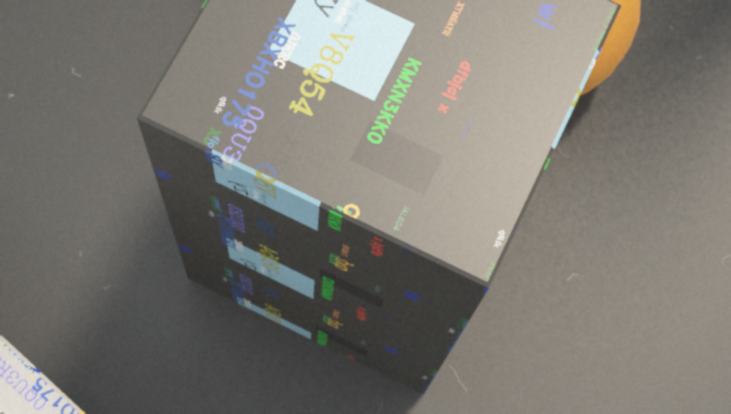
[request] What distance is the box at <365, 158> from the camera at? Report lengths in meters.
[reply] 0.249m
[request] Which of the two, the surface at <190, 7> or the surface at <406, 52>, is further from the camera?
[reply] the surface at <190, 7>
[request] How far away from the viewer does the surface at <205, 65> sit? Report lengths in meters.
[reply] 0.253m
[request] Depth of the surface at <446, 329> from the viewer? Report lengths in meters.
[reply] 0.287m
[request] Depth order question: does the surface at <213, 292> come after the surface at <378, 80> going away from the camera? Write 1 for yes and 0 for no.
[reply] 1
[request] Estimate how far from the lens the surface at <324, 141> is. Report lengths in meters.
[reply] 0.250m
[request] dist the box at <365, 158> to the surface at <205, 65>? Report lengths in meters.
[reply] 0.037m
